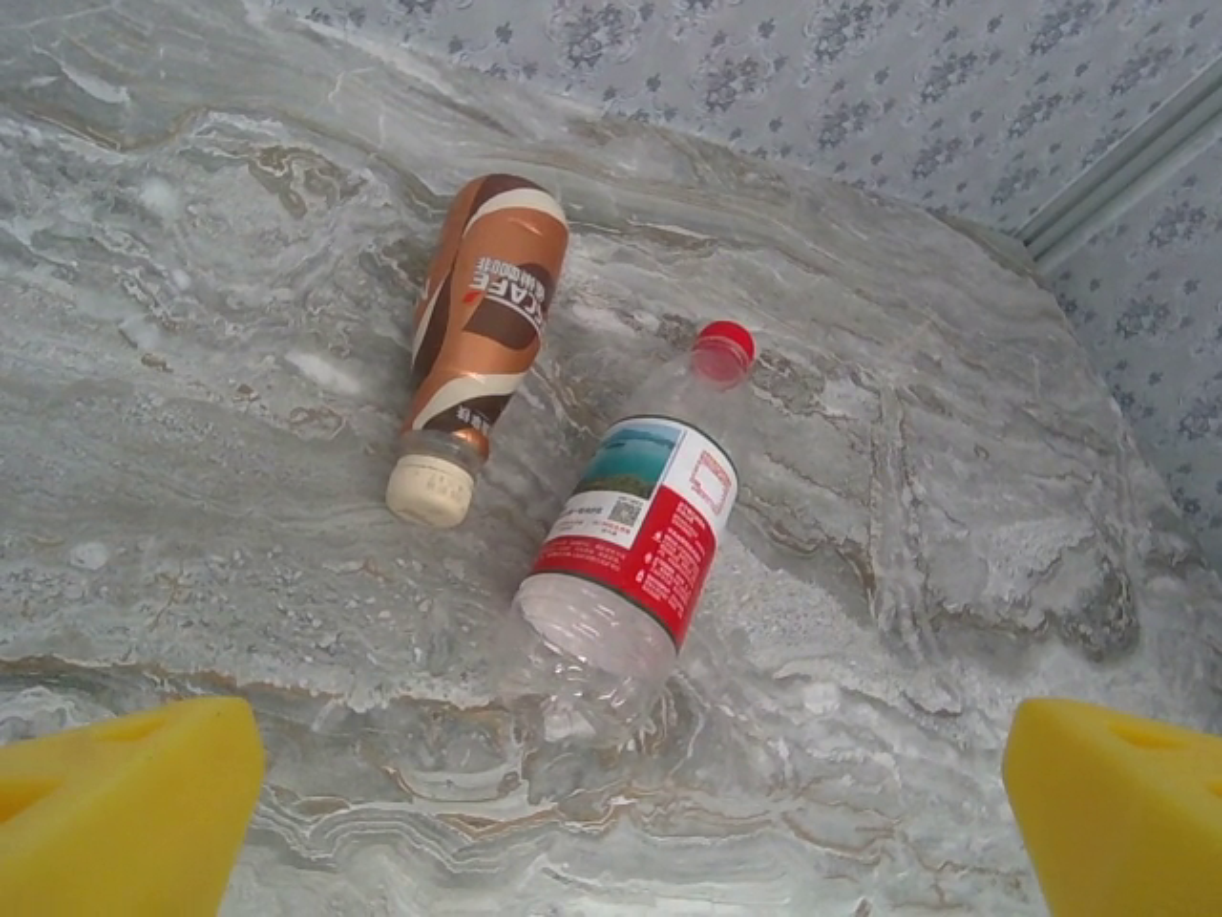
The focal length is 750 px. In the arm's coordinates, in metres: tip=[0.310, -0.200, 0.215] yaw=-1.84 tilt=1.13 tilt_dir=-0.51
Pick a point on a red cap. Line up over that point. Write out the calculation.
Red cap: at (732, 333)
Going straight down, the gripper lands at: (349, 892)
Offset right in the picture ≈ 0.132 m
Offset up in the picture ≈ 0.258 m
Picture right, in the arm's axes = (cos(yaw), sin(yaw)) = (cos(-1.84), sin(-1.84)) = (-0.266, -0.964)
Picture up, in the arm's axes = (-sin(yaw), cos(yaw)) = (0.964, -0.266)
Move = offset right · picture right + offset up · picture up = 0.132 · (-0.266, -0.964) + 0.258 · (0.964, -0.266) = (0.214, -0.196) m
Target = tip + move = (0.310, -0.200) + (0.214, -0.196) = (0.524, -0.396) m
Distance to move = √(0.214² + (-0.196)²) = 0.290 m
Already lined up (within 0.02 m)? 0.290 ≥ 0.02, so no
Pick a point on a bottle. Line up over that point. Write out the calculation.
Bottle: at (485, 300)
Going straight down, the gripper lands at: (349, 892)
Offset right in the picture ≈ 0.001 m
Offset up in the picture ≈ 0.211 m
Picture right, in the arm's axes = (cos(yaw), sin(yaw)) = (cos(-1.84), sin(-1.84)) = (-0.266, -0.964)
Picture up, in the arm's axes = (-sin(yaw), cos(yaw)) = (0.964, -0.266)
Move = offset right · picture right + offset up · picture up = 0.001 · (-0.266, -0.964) + 0.211 · (0.964, -0.266) = (0.203, -0.057) m
Target = tip + move = (0.310, -0.200) + (0.203, -0.057) = (0.513, -0.257) m
Distance to move = √(0.203² + (-0.057)²) = 0.211 m
Already lined up (within 0.02 m)? 0.211 ≥ 0.02, so no
